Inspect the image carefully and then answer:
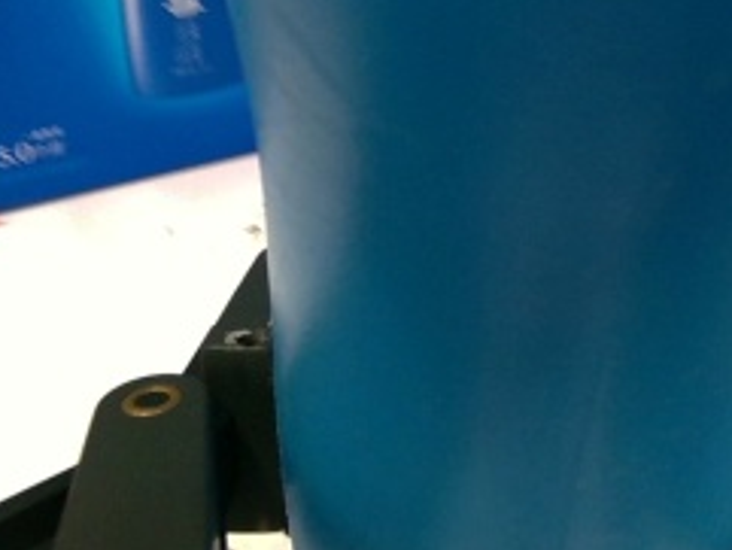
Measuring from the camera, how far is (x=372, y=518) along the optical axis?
0.07m

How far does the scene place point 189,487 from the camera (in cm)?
6.3

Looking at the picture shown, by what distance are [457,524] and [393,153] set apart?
0.124 feet

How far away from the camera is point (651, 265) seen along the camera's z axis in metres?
0.05

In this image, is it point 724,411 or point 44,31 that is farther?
point 44,31

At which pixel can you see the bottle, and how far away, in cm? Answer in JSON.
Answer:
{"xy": [526, 186], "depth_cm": 4.6}

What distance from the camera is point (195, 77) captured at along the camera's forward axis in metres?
0.37

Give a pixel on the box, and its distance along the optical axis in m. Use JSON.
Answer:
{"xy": [71, 19], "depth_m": 0.323}

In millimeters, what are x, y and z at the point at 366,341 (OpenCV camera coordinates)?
(0, 6, 59)

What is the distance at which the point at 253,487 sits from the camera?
8.5 cm

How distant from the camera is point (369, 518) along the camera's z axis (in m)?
0.07

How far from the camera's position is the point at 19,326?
277 mm

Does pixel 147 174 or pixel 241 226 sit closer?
pixel 241 226

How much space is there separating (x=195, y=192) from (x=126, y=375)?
145 millimetres

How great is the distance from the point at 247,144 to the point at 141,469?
35.6 centimetres

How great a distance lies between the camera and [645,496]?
6.2 centimetres

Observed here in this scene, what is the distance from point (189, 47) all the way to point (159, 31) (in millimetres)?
18

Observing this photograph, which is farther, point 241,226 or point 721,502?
point 241,226

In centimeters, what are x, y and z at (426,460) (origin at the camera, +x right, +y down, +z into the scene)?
(0.6, 1.7, 6.2)
